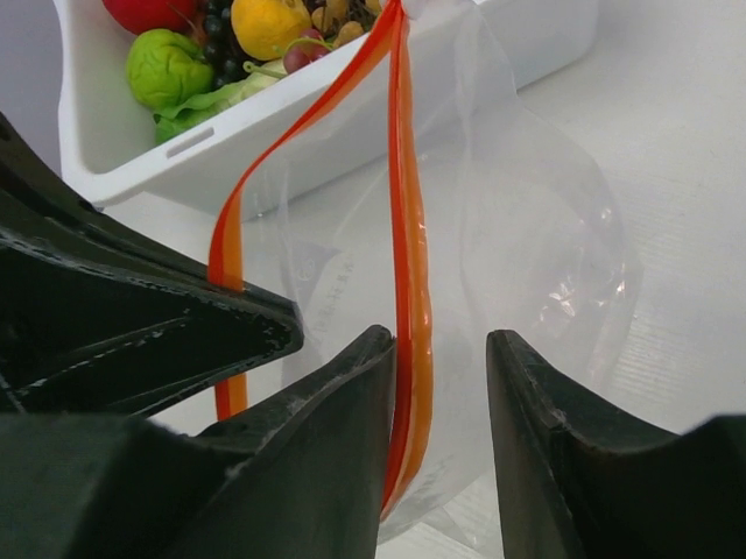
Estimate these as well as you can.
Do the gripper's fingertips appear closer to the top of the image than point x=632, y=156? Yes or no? No
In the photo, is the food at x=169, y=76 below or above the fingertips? Above
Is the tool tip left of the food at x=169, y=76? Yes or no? No
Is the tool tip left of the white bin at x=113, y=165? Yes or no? No
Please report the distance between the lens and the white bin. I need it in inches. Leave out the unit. 15
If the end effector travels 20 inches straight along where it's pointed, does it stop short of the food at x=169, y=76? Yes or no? No
